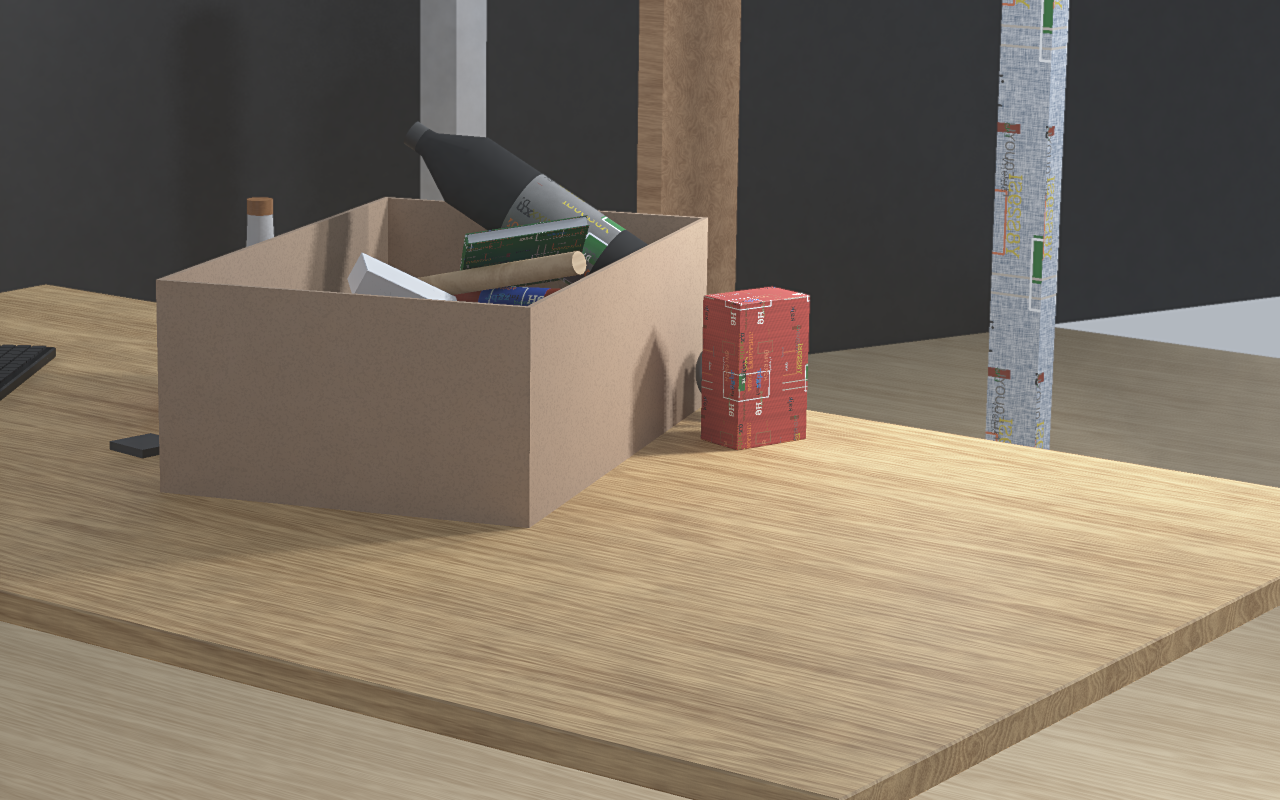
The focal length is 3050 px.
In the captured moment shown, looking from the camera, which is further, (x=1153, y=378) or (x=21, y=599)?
(x=1153, y=378)

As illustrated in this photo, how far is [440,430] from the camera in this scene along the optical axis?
9.832ft

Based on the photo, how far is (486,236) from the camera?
3.273 m

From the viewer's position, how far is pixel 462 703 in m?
2.449

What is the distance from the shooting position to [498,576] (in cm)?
281.7

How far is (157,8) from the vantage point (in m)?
6.498

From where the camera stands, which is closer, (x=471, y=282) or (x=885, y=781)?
(x=885, y=781)

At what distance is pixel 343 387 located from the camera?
9.908ft

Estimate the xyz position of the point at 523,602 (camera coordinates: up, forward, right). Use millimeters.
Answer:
(-182, 2734, -105)

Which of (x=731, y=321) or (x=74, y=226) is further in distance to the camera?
(x=74, y=226)

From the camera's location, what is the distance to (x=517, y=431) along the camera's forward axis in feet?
9.750

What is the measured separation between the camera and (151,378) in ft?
11.960

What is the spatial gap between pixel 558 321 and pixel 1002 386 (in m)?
2.005

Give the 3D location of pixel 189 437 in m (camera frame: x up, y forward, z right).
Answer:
(-0.038, 3.084, -0.456)

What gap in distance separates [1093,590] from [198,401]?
92.1 cm

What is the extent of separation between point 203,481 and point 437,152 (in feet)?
1.807

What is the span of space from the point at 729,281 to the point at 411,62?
1.331 m
